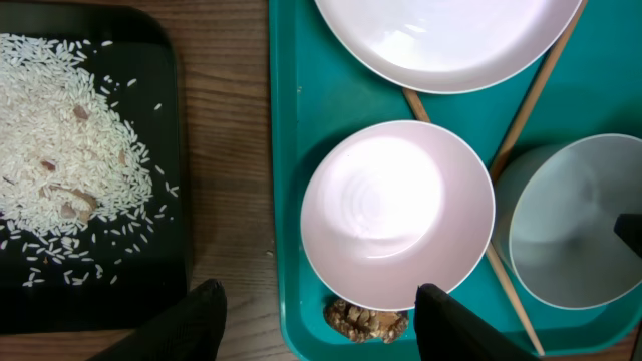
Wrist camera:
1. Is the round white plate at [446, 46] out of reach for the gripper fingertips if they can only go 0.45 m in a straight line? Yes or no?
no
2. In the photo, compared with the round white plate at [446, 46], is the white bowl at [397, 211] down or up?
down
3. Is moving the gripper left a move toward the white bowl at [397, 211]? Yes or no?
no
